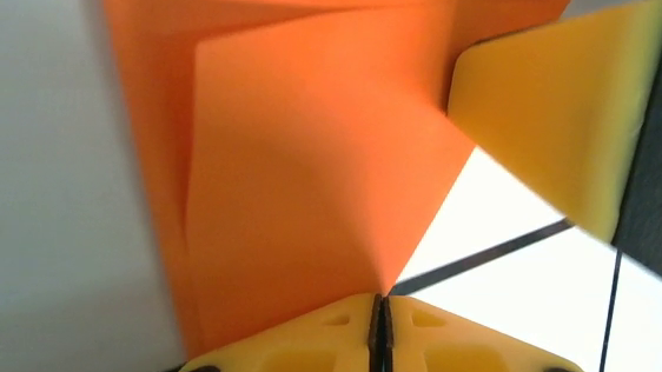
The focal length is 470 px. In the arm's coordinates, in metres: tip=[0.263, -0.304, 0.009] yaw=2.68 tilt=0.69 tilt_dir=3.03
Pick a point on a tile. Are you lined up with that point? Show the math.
Tile: pixel (543, 294)
Going straight down, the gripper lands at: (374, 311)
Error right in the picture ≈ 0.060 m
Error up in the picture ≈ -0.017 m, after correcting for the viewing angle (in raw pixels, the point is above the landing spot)
Picture right, in the arm's axes = (cos(yaw), sin(yaw)) = (cos(2.68), sin(2.68)) = (-0.895, 0.445)
Picture up, in the arm's axes = (-sin(yaw), cos(yaw)) = (-0.445, -0.895)
Move = error right · picture right + error up · picture up = 0.060 · (-0.895, 0.445) + (-0.017) · (-0.445, -0.895) = (-0.046, 0.042) m
Target = tip + move = (0.263, -0.304) + (-0.046, 0.042) = (0.217, -0.262) m
Length of the move = √((-0.046)² + 0.042²) = 0.062 m
Lined up (within 0.02 m)? 0.062 ≥ 0.02, so no
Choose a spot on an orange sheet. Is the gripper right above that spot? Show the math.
Orange sheet: pixel (295, 4)
Going straight down, the gripper lands at: (374, 311)
Error right in the picture ≈ -0.016 m
Error up in the picture ≈ 0.060 m
Picture right, in the arm's axes = (cos(yaw), sin(yaw)) = (cos(2.68), sin(2.68)) = (-0.895, 0.445)
Picture up, in the arm's axes = (-sin(yaw), cos(yaw)) = (-0.445, -0.895)
Move = error right · picture right + error up · picture up = -0.016 · (-0.895, 0.445) + 0.060 · (-0.445, -0.895) = (-0.012, -0.061) m
Target = tip + move = (0.263, -0.304) + (-0.012, -0.061) = (0.251, -0.365) m
Length of the move = √((-0.012)² + (-0.061)²) = 0.062 m
Lined up (within 0.02 m)? 0.062 ≥ 0.02, so no
